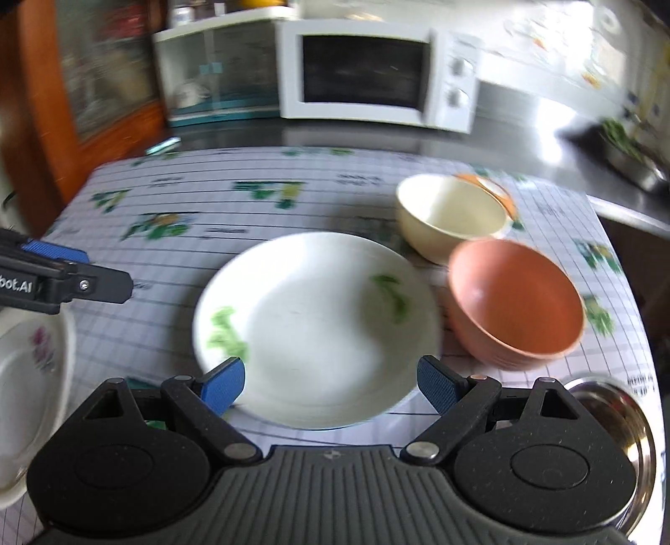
1. is the camera less than 61 cm away from the cream bowl at 450,216
Yes
2. camera-to-point 142,120 minus camera-to-point 374,292 (centimeters)? Answer in a sentence.
Point 142,120 is farther by 38.6 cm.
3. what depth is the orange bowl at 515,302 at
(Unit: centimeters) Tell me briefly.
23.9 cm or so.
4. Next: point 243,320 or point 246,453, which is closer to the camera? Answer in a sentence.
It's point 246,453.
5. Guess how far point 584,268 is from the lens. (Unit: centimeters) Answer in a sentence.
The camera is 29.3 cm from point 584,268.
6. How far does the camera sit from point 307,100 (centimeters)? Answer in a sentence.
Its depth is about 61.6 cm.
7. Along the viewing direction, how far away is point 372,25 (centimeters)? Answer in a sentence.
That's 47.2 cm.
